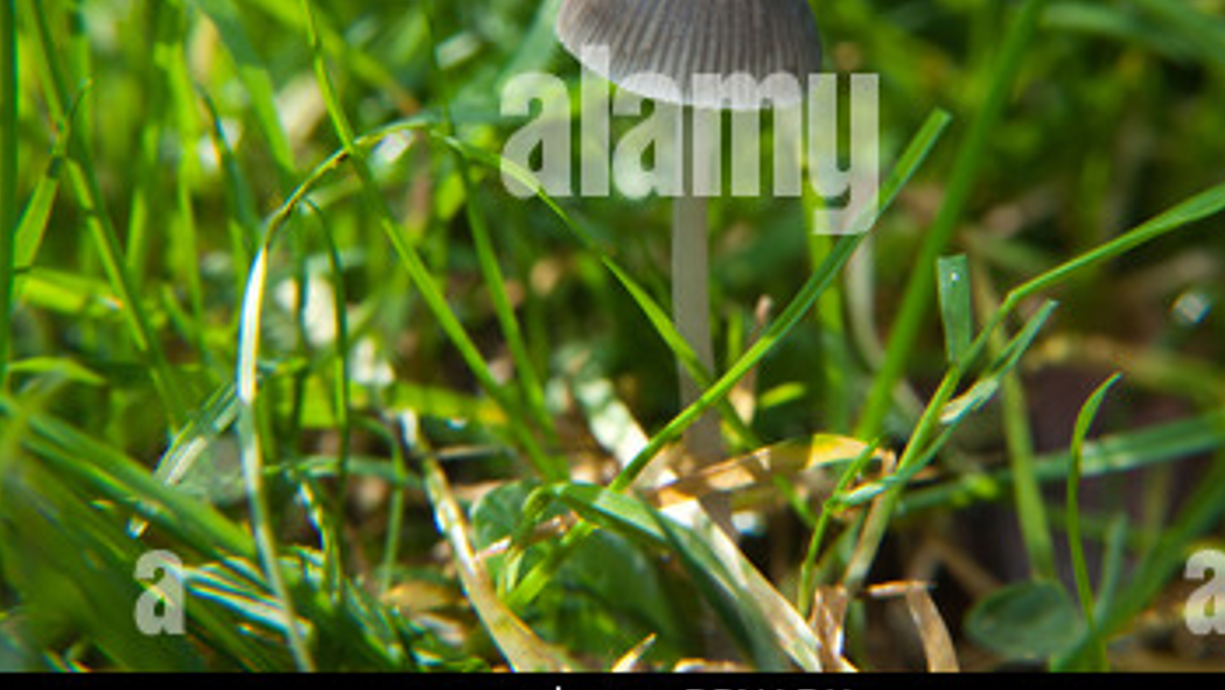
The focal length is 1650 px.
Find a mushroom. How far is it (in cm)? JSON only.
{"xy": [691, 57], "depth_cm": 11.0}
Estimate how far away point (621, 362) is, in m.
0.139
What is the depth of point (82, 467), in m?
0.103
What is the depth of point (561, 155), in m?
0.148
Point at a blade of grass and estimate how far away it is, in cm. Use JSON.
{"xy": [404, 250], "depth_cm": 11.1}
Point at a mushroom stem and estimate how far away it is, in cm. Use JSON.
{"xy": [694, 313], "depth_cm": 11.7}
